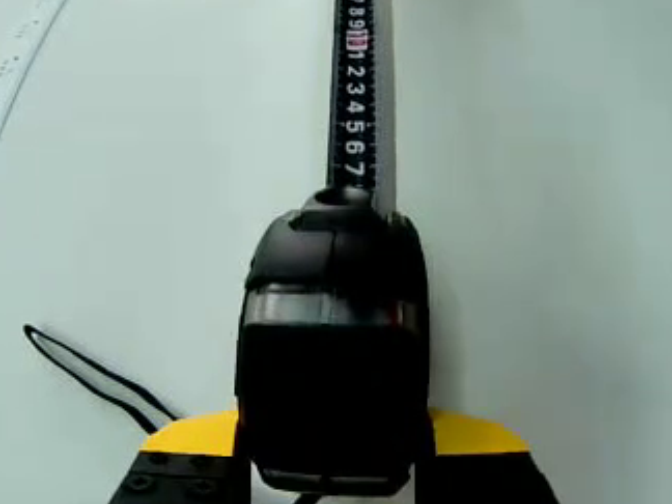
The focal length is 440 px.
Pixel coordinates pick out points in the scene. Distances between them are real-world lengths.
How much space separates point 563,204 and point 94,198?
23.2 centimetres

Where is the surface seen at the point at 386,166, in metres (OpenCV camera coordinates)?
(0.022, -0.037, 0.189)

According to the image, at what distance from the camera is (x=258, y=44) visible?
8.87 inches

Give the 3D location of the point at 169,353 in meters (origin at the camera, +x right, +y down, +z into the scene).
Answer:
(-0.072, 0.045, 0.176)

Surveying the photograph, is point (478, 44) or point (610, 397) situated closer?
point (610, 397)

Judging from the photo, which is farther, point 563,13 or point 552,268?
point 563,13

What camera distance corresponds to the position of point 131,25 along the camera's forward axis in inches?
9.77

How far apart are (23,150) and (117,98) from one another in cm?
7.7

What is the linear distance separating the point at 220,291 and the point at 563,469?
0.162 m

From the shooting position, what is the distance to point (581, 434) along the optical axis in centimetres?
14.7

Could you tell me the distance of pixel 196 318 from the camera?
0.180m

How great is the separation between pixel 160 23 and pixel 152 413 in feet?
0.768

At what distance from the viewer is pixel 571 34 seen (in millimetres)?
208

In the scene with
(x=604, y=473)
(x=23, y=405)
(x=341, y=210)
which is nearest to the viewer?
(x=341, y=210)

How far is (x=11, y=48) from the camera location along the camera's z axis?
26.8 centimetres

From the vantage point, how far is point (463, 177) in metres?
0.187

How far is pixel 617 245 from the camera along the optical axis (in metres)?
0.169

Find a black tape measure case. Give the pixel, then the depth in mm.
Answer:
[330, 341], 87 mm
